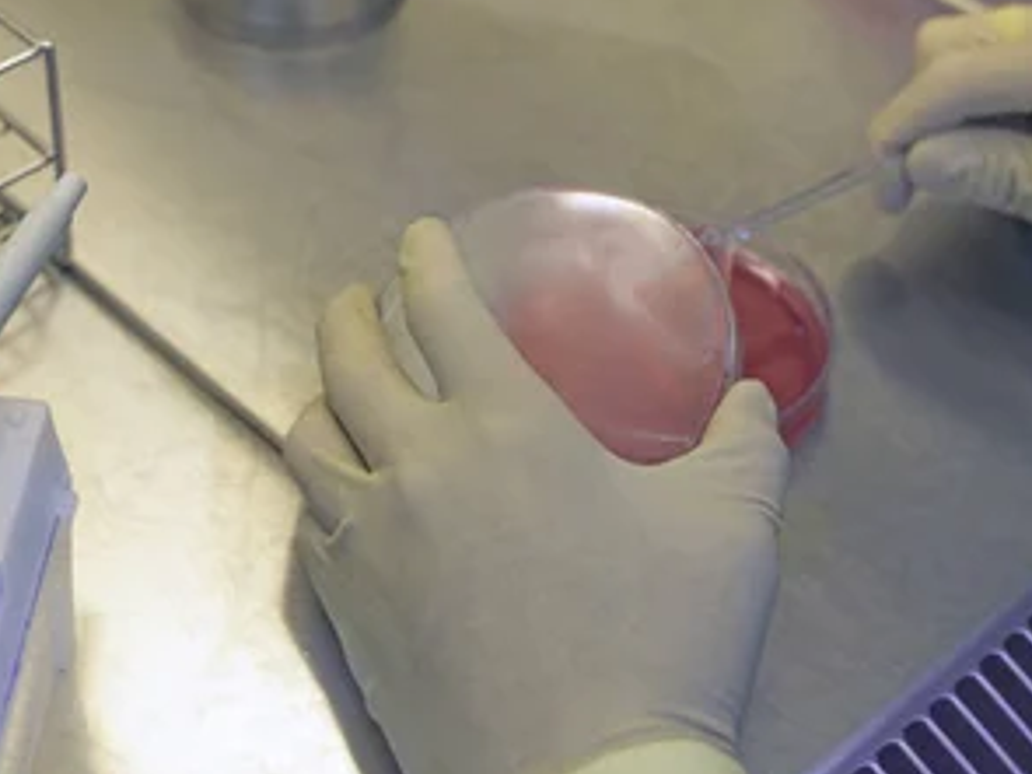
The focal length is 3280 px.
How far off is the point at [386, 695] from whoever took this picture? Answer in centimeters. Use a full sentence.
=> The point at [386, 695] has a depth from the camera of 94.4 cm.
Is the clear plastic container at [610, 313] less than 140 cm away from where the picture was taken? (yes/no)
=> yes
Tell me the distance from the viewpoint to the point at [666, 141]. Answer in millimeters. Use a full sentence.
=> Looking through the camera, the point at [666, 141] is about 1145 mm away.
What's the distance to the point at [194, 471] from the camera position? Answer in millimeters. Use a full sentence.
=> The camera is separated from the point at [194, 471] by 1021 mm.
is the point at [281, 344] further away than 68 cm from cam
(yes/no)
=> yes
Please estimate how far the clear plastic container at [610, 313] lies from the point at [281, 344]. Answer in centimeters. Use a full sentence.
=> The vector from the clear plastic container at [610, 313] to the point at [281, 344] has a length of 11.4 cm.
